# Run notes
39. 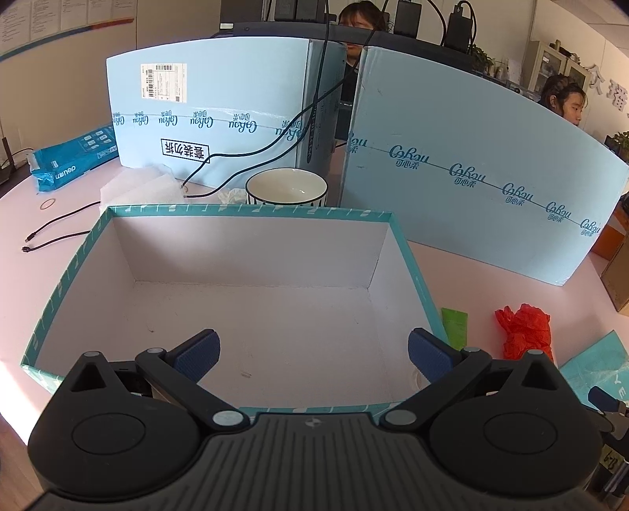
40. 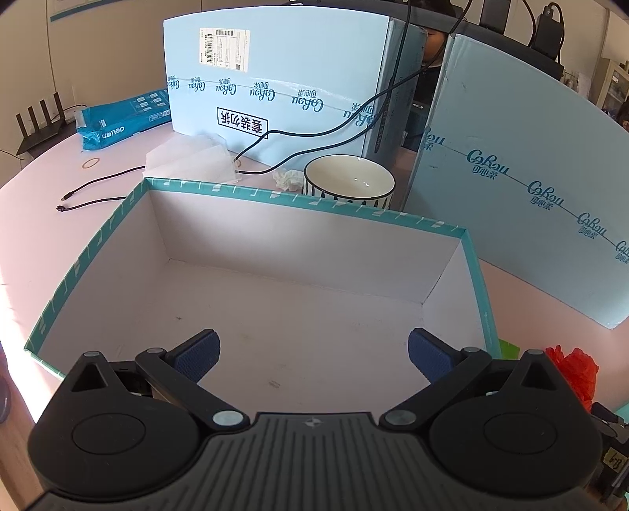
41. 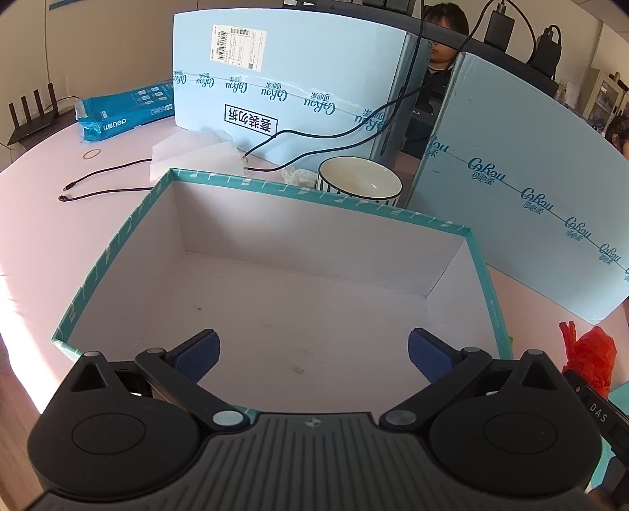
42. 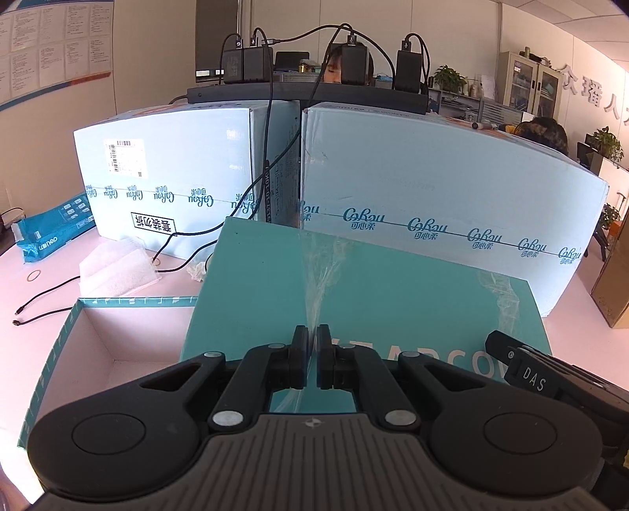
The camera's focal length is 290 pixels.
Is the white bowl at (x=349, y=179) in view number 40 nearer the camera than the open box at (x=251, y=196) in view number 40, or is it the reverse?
open box
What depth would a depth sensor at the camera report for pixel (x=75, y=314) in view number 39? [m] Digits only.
0.196
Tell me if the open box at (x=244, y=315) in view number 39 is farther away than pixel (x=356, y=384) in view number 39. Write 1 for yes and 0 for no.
1
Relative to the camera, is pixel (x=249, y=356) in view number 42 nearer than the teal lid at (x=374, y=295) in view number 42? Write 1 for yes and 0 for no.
1
